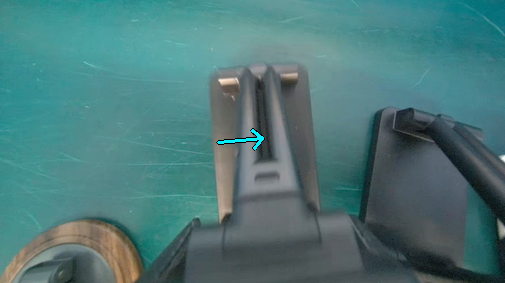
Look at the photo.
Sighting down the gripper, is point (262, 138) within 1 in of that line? no
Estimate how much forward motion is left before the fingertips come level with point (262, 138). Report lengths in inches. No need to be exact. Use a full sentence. The fingertips would draw even with point (262, 138) after a forward move of 1 in.
